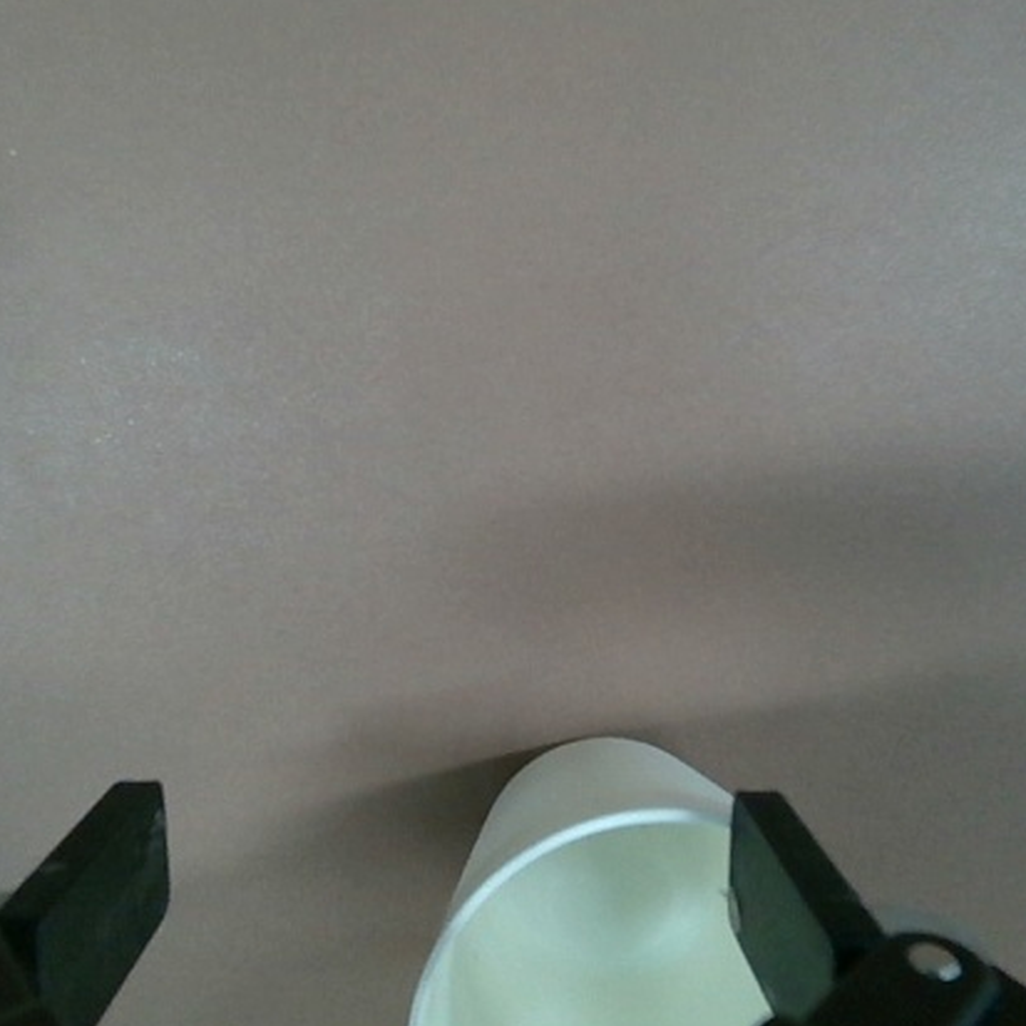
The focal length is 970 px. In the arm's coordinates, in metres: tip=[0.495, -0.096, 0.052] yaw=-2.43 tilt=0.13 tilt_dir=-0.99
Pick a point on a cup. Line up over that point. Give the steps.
Cup: at (587, 947)
Spot straight below the gripper: (462, 752)
Gap right in the image ≈ 0.028 m
Gap up in the image ≈ -0.045 m
Image right, in the arm's axes = (cos(yaw), sin(yaw)) = (cos(-2.43), sin(-2.43)) = (-0.757, -0.653)
Image up, in the arm's axes = (-sin(yaw), cos(yaw)) = (0.653, -0.757)
Move = gap right × image right + gap up × image up = 0.028 × (-0.757, -0.653) + (-0.045) × (0.653, -0.757) = (-0.051, 0.016) m
New position = tip + move = (0.495, -0.096) + (-0.051, 0.016) = (0.444, -0.080) m
Distance to move = √((-0.051)² + 0.016²) = 0.053 m
Lined up already (within 0.02 m)? 0.053 ≥ 0.02, so no
